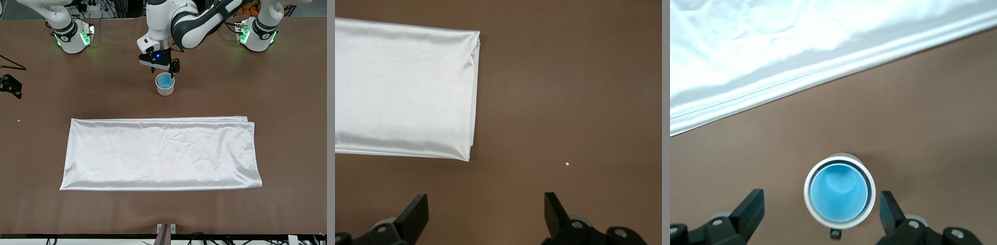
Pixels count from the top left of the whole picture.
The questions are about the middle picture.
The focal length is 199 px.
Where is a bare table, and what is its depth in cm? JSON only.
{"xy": [565, 77], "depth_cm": 55.4}
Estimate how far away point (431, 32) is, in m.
0.52
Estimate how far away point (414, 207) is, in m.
0.13
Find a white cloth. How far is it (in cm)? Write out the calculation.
Position in the image: (402, 87)
Edges: (399, 155), (407, 25)
Size in the image = √((407 - 399)² + (155 - 25)²) = 130 px
Actual size ≈ 34.7 cm
Depth = focal length · actual size / size in the image = 199 · 34.7 / 130 = 53.1 cm
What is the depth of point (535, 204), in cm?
57.5
